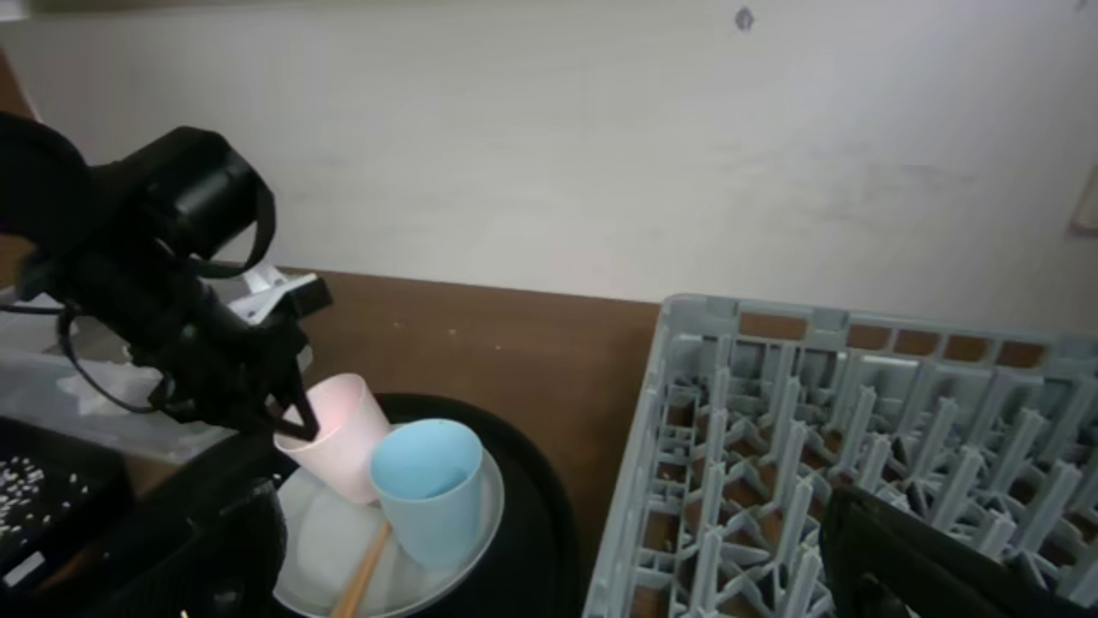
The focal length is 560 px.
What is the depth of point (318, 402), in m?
0.447
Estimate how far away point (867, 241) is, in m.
0.623
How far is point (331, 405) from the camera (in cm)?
44.6
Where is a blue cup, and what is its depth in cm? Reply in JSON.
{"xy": [424, 466], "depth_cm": 42.0}
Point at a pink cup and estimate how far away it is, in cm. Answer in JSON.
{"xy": [337, 454], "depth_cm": 40.8}
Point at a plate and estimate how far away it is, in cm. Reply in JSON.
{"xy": [330, 524], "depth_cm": 44.2}
